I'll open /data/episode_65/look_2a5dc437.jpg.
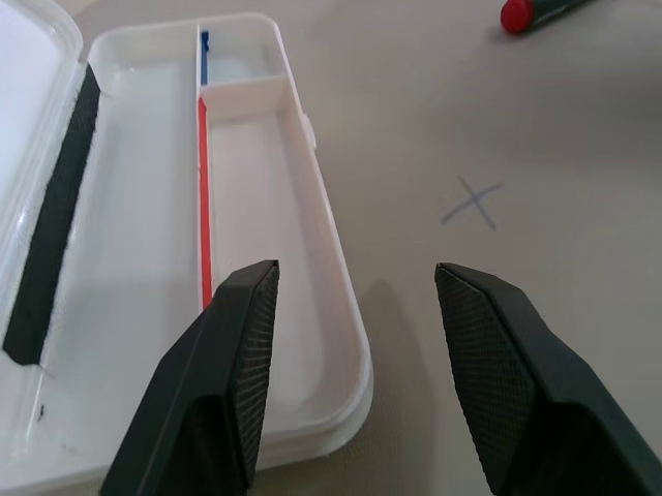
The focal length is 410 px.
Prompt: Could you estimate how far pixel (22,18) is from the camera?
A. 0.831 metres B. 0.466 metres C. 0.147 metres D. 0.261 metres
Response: C

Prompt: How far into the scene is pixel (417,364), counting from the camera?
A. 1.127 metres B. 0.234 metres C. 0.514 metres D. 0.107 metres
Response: D

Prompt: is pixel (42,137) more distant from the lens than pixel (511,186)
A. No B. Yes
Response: A

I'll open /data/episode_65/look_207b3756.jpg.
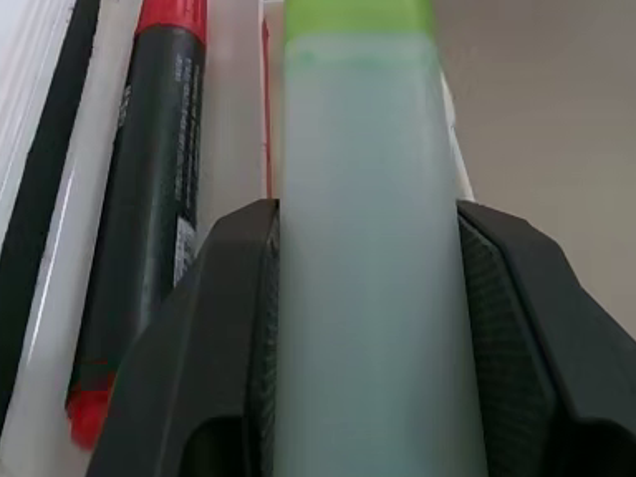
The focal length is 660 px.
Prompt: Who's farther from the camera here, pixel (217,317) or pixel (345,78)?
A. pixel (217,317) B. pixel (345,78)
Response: B

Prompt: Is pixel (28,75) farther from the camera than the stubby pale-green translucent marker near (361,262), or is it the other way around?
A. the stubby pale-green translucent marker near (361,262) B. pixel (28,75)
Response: B

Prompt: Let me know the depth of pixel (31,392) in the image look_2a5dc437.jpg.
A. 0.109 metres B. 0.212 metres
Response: A

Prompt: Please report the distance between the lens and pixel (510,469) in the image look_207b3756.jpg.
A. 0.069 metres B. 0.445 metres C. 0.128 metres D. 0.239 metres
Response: A

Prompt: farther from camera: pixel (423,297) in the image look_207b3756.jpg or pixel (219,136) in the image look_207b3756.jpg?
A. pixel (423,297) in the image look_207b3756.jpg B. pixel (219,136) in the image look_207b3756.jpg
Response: B

